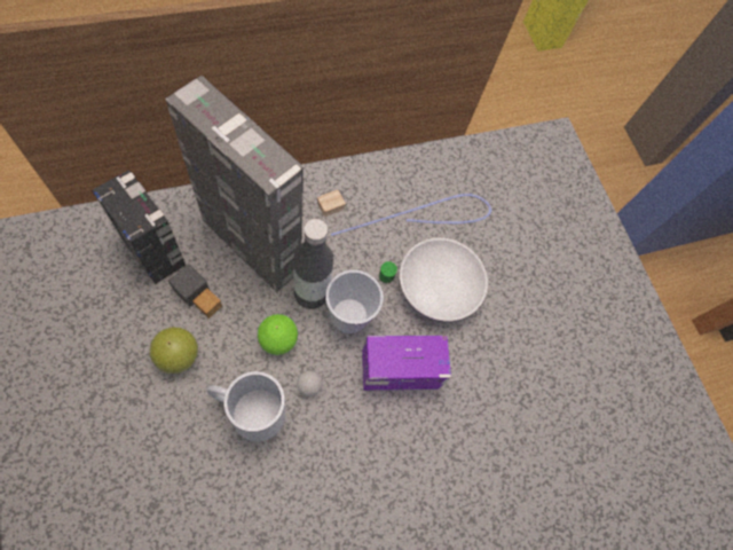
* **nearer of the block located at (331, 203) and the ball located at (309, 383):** The ball.
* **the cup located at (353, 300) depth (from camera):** 981 mm.
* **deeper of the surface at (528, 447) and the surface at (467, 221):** The surface at (467, 221).
